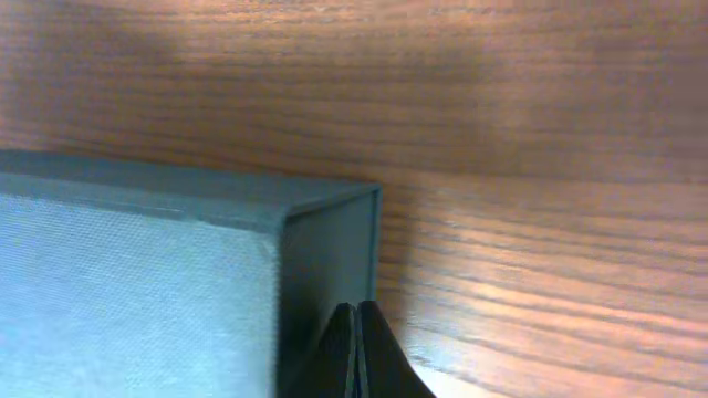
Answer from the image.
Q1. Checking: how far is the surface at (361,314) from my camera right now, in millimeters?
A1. 83 mm.

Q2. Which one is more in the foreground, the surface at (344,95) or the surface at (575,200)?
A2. The surface at (575,200).

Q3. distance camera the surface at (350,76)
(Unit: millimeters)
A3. 142 mm.

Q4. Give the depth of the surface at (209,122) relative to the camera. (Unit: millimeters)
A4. 164 mm.

